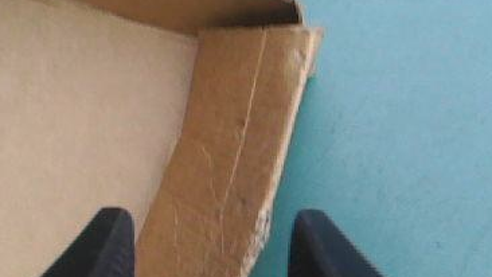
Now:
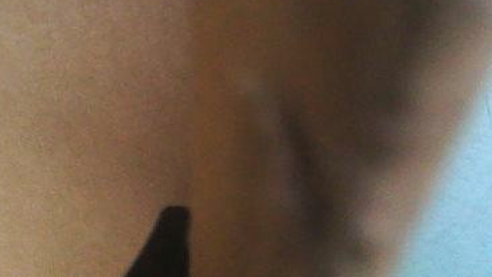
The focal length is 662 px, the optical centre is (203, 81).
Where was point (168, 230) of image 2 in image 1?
on the gripper
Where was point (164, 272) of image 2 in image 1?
on the gripper
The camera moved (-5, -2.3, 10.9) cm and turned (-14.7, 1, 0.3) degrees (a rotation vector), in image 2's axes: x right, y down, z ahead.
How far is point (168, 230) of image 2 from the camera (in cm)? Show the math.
In image 1: it moves with the camera, so can't triangulate
Depth by eye: about 10.6 cm
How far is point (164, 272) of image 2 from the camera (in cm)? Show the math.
In image 1: it moves with the camera, so can't triangulate
Depth by eye: about 9.4 cm
